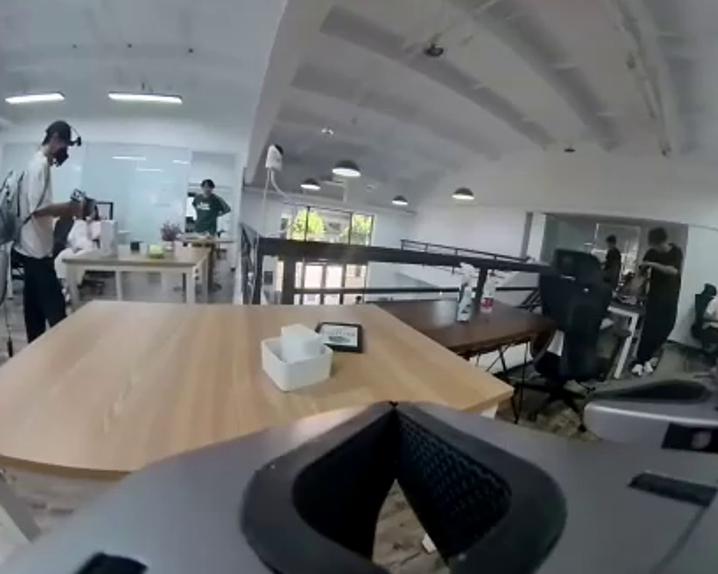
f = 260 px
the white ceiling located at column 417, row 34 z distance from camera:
2.42 metres
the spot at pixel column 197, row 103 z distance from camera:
4.05 metres
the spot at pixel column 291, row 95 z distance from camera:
4.08 metres
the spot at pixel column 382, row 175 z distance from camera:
6.46 metres
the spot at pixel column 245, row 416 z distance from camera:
0.43 metres
